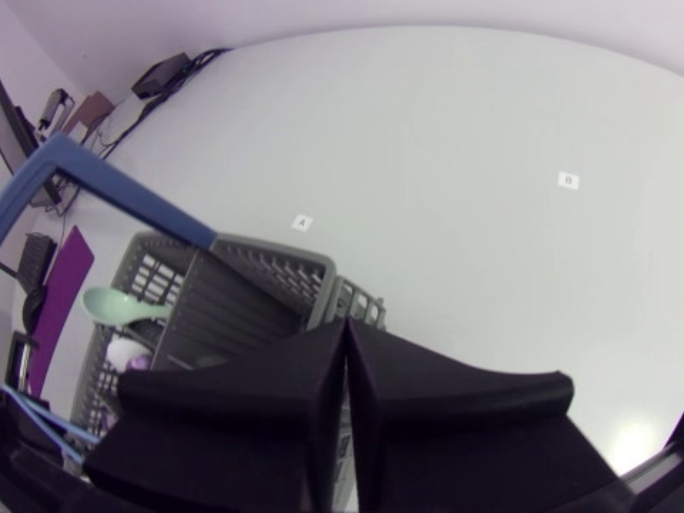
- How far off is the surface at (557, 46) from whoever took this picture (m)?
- 0.280 m
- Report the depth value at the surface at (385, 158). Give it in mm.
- 289 mm
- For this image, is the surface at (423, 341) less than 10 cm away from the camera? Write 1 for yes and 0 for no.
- 0
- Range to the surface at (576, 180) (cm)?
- 20.7 cm
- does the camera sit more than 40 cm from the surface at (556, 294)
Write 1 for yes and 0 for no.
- 0
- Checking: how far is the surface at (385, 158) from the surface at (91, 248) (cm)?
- 53.4 cm
